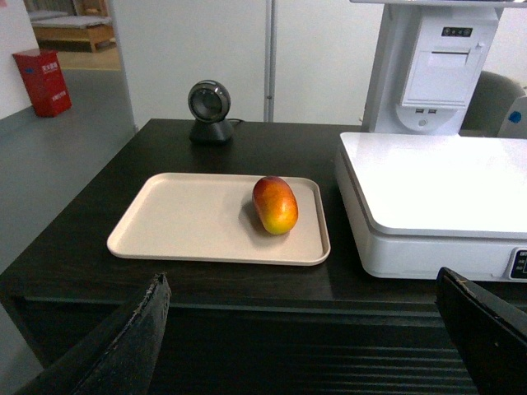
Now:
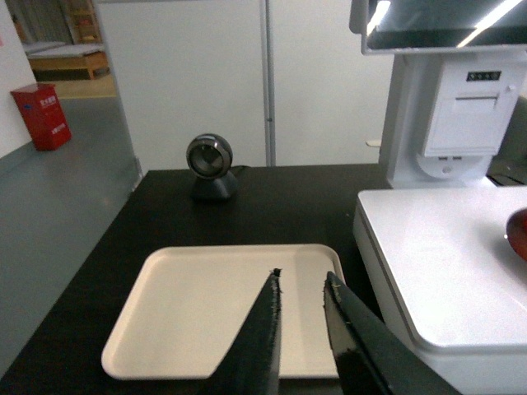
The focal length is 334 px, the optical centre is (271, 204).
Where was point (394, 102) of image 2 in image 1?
[380, 57]
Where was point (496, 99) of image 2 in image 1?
[467, 55]
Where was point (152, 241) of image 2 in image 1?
[153, 170]
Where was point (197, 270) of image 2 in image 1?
[192, 191]
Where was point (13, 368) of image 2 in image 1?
[31, 247]
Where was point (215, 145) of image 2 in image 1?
[215, 90]
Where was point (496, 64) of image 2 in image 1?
[469, 21]
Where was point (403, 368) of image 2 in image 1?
on the gripper
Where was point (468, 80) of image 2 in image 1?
[443, 34]
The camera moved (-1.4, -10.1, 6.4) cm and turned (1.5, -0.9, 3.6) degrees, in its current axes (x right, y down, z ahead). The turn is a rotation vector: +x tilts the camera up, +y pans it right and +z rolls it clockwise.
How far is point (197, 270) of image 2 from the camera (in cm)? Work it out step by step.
Same point in image 1: (192, 191)
Lens distortion: small
Without the rotation = (192, 191) rotated by (-1.5, 0.9, -3.6) degrees = (197, 205)
Shift in y = 205 − 270 = -65 px
Pixels from centre = 205 − 204 = 1 px
Depth = (focal length × move down − pixels from centre × move ahead) ÷ shift = (334 × (-10.1) − 1 × 6.4) ÷ (-65) = (-3373.4 − 6.4) ÷ (-65) = -3379.8 ÷ (-65) = 52.0 cm
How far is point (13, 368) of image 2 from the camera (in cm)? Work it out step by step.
Same point in image 1: (31, 247)
Lens distortion: small
Without the rotation = (31, 247) rotated by (-1.5, 0.9, -3.6) degrees = (41, 270)
Shift in y = 270 − 368 = -98 px
Pixels from centre = 270 − 204 = 66 px
Depth = (focal length × move down − pixels from centre × move ahead) ÷ shift = (334 × (-10.1) − 66 × 6.4) ÷ (-98) = (-3373.4 − 422.4) ÷ (-98) = -3795.8 ÷ (-98) = 38.7 cm
